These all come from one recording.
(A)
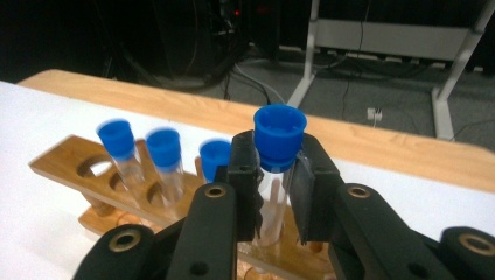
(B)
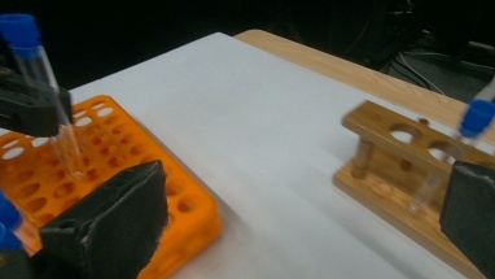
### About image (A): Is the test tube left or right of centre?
left

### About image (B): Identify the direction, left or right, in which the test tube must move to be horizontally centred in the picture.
right

